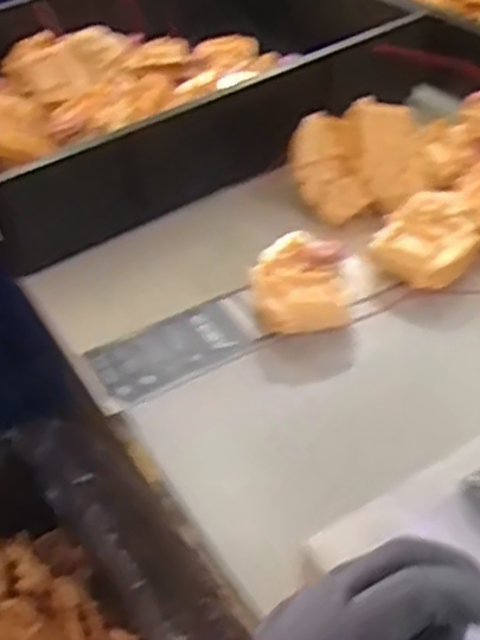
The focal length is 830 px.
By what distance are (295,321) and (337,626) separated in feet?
1.041

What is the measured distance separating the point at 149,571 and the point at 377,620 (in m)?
0.540

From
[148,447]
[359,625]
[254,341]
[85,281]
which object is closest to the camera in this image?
[359,625]

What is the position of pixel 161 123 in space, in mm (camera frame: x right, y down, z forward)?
(-66, -166, 699)

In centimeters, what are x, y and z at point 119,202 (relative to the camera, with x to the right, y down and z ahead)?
(-10.5, -10.3, 72.3)

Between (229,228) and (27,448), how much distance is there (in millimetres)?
393

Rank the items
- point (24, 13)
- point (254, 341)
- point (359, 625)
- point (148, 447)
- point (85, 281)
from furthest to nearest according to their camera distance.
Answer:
1. point (24, 13)
2. point (85, 281)
3. point (254, 341)
4. point (148, 447)
5. point (359, 625)

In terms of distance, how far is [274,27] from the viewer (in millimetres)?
964

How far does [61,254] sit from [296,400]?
0.859ft

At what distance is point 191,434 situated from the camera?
0.571 metres

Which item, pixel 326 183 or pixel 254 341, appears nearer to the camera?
pixel 254 341

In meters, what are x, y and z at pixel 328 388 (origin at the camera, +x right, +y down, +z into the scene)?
(0.063, 0.048, 0.594)

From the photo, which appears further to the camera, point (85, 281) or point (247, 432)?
point (85, 281)

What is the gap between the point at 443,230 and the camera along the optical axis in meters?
0.679

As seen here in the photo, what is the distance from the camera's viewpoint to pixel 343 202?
721 mm

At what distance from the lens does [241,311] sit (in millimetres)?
657

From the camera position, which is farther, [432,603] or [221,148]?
[221,148]

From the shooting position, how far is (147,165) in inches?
28.18

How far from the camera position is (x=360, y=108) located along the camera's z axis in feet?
2.390

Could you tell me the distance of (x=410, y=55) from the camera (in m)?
0.810

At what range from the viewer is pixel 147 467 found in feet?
1.793

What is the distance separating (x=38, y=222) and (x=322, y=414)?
28.5 cm

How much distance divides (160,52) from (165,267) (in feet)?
1.196
